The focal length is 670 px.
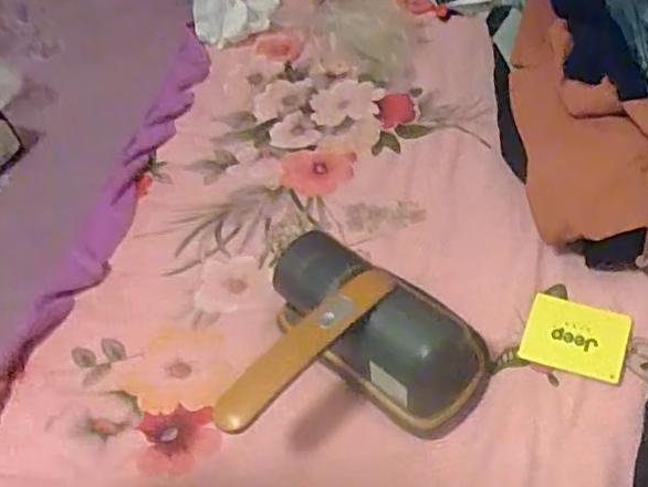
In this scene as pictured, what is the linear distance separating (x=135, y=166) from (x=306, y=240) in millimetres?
334

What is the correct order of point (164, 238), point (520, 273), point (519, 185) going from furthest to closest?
point (164, 238) → point (519, 185) → point (520, 273)

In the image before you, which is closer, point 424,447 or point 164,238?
point 424,447

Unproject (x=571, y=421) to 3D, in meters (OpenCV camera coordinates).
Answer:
(0.209, 0.151, 0.547)

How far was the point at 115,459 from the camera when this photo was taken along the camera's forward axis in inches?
23.73

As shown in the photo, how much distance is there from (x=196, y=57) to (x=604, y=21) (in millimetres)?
609

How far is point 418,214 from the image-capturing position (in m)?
0.73

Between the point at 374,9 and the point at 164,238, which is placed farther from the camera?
the point at 374,9

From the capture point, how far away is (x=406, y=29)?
927 millimetres

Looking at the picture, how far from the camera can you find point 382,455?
0.56 meters

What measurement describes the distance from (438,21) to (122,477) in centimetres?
70.1

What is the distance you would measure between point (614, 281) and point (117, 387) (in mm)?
465

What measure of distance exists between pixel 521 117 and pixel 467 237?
173 mm

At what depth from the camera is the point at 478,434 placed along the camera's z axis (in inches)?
22.00

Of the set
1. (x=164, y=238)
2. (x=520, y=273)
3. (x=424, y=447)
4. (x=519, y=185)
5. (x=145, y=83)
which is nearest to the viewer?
(x=424, y=447)

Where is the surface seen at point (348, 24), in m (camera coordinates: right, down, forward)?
(0.038, -0.311, 0.961)

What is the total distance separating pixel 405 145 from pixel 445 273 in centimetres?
23.3

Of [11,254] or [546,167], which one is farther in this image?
[11,254]

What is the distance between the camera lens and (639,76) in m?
0.60

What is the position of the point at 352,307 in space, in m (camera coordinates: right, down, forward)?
(0.024, 0.049, 0.531)

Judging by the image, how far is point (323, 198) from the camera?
770 millimetres

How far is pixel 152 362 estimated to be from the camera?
0.66m

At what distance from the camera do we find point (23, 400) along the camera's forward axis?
653 millimetres
